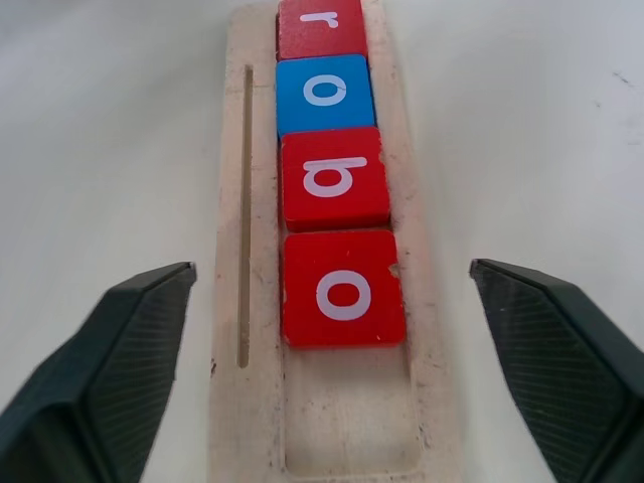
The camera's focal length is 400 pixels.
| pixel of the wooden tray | (247, 404) |
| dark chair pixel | No dark chair in this image |
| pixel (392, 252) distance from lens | 10.4 centimeters |
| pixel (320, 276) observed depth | 10.2 centimeters |
